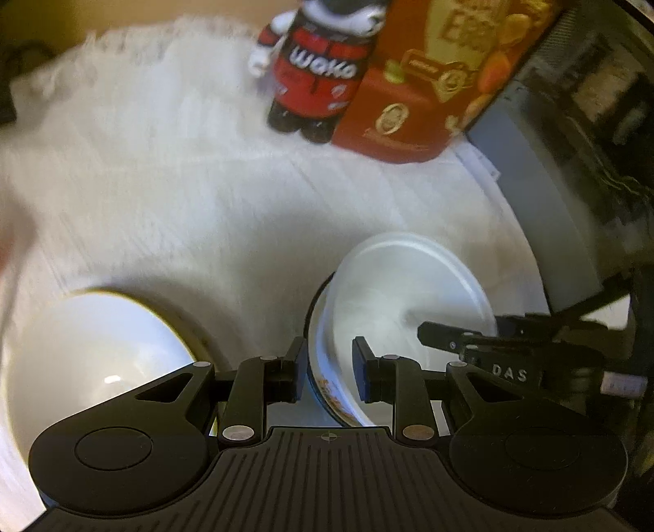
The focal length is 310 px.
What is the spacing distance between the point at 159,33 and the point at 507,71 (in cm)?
45.2

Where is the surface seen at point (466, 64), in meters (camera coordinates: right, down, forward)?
(0.144, -0.215, 0.244)

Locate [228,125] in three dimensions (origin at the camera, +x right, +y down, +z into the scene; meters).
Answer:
(-0.116, -0.168, 0.316)

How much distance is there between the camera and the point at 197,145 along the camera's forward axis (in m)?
0.30

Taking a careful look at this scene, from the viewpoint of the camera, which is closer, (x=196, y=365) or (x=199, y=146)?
(x=196, y=365)

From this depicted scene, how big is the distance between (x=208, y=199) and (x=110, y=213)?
0.344ft

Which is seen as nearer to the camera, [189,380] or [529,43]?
[189,380]

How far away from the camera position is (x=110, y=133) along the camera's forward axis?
9.75 inches

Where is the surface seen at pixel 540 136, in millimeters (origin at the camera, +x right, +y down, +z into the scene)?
(331, -210, 361)

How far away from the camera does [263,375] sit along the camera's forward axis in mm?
90

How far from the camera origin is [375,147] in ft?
1.20

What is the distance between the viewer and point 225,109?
0.31 meters

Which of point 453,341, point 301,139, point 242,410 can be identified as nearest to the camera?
point 242,410

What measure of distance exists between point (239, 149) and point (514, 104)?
0.46 metres

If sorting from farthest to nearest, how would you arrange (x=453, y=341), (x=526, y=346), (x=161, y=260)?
(x=161, y=260)
(x=453, y=341)
(x=526, y=346)

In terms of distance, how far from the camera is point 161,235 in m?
0.26

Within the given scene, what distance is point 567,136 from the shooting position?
1.027 ft

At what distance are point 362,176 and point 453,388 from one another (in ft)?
1.05

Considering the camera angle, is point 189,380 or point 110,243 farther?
point 110,243

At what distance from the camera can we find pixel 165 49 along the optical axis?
0.805ft

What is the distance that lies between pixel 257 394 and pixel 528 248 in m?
0.42

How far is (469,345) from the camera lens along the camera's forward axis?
17.0cm

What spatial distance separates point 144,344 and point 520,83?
61.0cm
